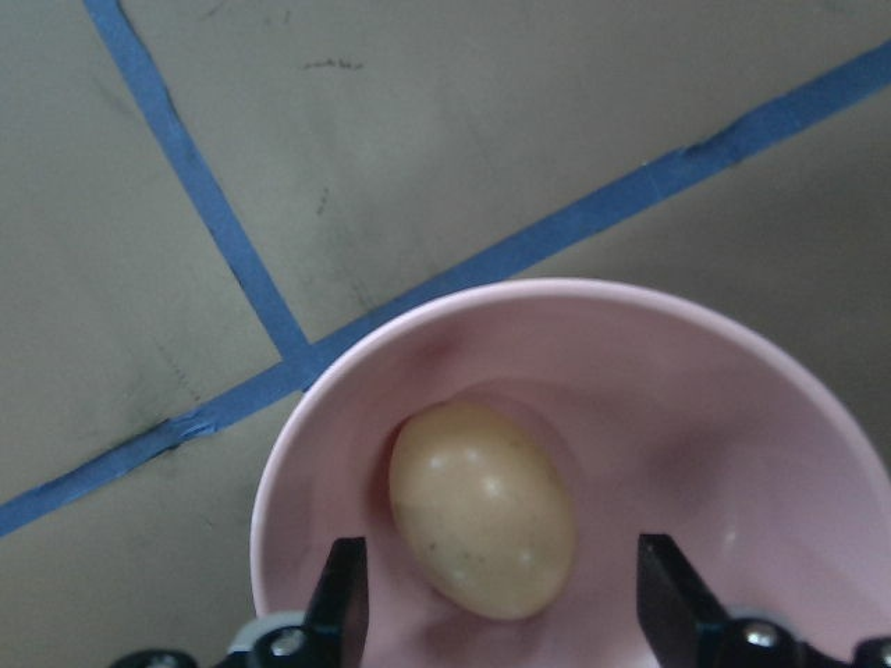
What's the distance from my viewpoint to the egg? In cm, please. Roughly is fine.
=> 16 centimetres.
